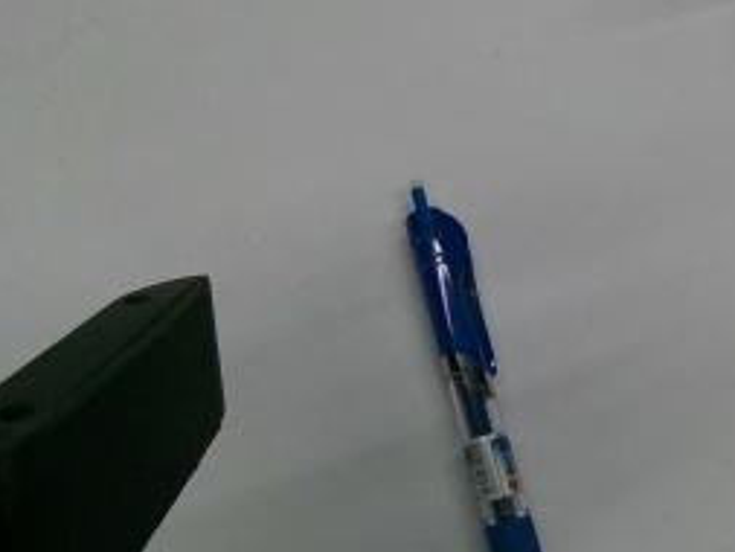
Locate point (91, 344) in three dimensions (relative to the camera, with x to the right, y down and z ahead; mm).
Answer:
(-32, 8, 79)

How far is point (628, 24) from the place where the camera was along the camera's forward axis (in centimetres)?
21.5

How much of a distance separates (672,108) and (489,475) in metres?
0.137

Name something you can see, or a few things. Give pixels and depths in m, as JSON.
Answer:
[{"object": "blue pen", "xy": [474, 414], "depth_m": 0.157}]

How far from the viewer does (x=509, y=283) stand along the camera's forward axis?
17.7 cm

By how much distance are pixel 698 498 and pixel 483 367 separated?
6.5cm

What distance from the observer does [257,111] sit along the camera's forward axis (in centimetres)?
20.4

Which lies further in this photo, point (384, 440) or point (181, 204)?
point (181, 204)

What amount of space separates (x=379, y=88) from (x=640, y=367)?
0.119 meters

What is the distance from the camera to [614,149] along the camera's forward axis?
19.4 cm

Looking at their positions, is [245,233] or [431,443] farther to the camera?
[245,233]

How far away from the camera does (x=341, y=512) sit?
154 millimetres

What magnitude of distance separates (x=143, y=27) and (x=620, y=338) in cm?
18.0

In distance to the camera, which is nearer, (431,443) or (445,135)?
(431,443)

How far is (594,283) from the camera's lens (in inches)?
6.92

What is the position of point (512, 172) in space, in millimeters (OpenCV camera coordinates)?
(45, -32, 192)

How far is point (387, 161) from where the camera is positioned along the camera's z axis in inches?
7.68

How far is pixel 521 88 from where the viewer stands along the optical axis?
20.5cm
